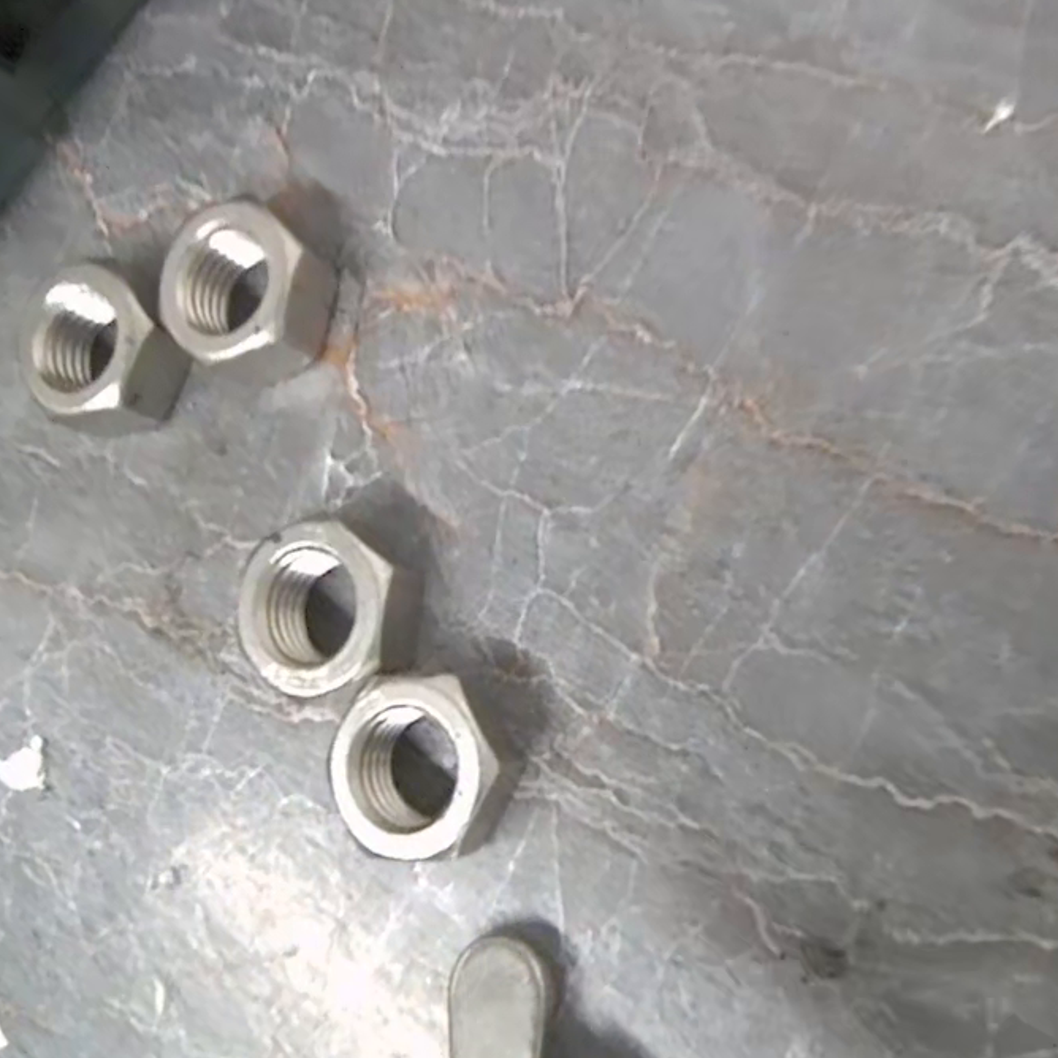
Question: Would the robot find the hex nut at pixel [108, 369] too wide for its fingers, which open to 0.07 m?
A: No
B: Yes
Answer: A

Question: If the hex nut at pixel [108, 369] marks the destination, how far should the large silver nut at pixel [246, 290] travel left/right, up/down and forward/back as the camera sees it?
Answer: 0.019 m to the left, 0.013 m down, 0.007 m back.

